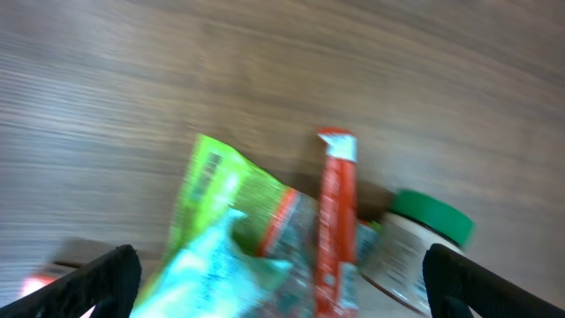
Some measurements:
Operator: Give me the fingertip distance to the green lid at (415, 206). A rough figure will do.
Robot: 176 millimeters
Operator: Give me the fingertip distance to the green packet at (226, 184). A rough figure will do.
Robot: 127 millimeters
